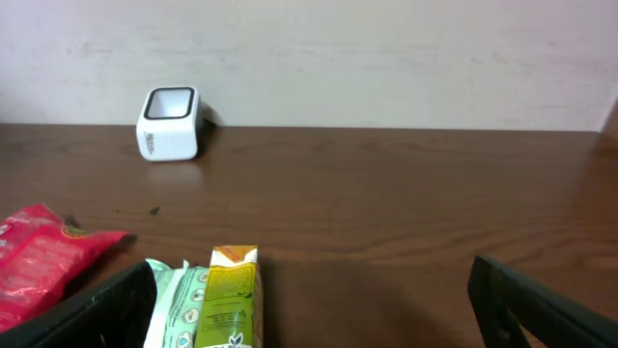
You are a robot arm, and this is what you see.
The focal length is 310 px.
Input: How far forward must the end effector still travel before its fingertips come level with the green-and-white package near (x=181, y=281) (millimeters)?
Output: Close to 124 mm.
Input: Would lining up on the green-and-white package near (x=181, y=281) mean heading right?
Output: No
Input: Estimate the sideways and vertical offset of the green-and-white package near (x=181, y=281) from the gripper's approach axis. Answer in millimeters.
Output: Go 104 mm to the left and 117 mm down.
